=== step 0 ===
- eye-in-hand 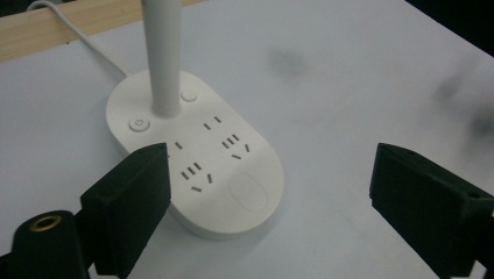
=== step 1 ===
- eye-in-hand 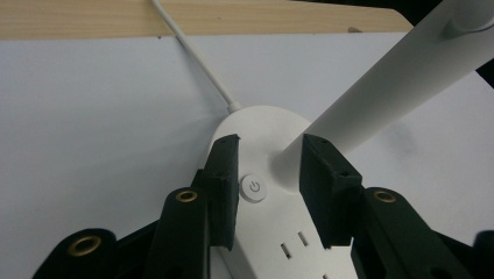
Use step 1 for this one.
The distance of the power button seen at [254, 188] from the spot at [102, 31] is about 19.2 cm.
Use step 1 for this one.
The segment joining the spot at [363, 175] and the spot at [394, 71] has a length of 16.3 cm.
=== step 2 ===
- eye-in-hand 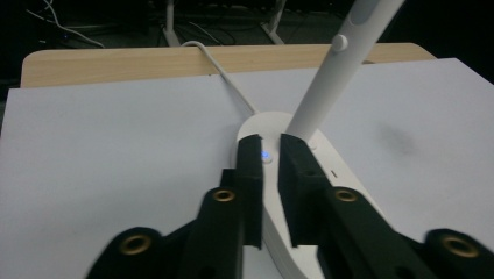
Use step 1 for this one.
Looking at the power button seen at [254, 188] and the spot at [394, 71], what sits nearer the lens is the spot at [394, 71].
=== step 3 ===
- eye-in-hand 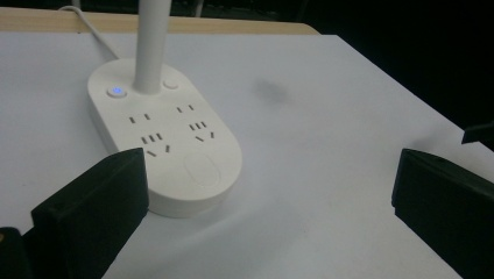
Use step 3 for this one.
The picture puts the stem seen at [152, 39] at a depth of 20.0 cm.
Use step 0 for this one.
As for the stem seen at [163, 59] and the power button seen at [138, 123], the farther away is the power button.
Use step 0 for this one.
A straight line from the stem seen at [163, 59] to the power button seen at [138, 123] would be 6.7 cm long.
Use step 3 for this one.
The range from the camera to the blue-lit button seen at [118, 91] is 22.4 cm.
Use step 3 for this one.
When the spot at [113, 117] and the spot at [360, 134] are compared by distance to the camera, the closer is the spot at [113, 117].
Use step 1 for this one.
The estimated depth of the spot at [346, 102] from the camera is 10.1 cm.
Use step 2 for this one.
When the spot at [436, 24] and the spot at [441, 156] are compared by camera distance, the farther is the spot at [436, 24].
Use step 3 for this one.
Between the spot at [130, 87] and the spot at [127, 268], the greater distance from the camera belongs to the spot at [130, 87].
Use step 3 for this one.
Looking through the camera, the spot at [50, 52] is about 27.4 cm away.
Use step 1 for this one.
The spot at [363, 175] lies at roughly 22.7 cm from the camera.
